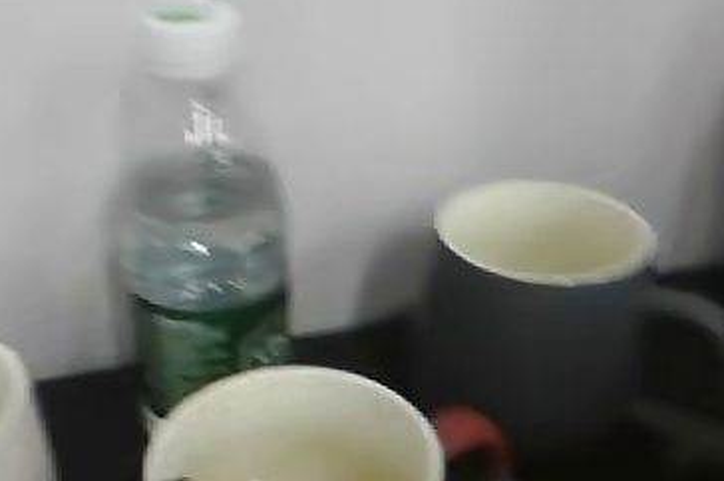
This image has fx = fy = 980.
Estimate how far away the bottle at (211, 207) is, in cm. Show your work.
True size ~ 5.2 cm
Edge pixels: (123, 212), (282, 203)
Size in the image = sqrt((282 - 123)**2 + (212 - 203)**2) = 159 px
Distance from the camera = focal length * true size / size in the image = 980 * 5.2 / 159 = 32.1 cm
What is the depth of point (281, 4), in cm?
34.8
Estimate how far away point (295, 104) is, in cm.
37.0
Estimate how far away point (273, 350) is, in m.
0.338
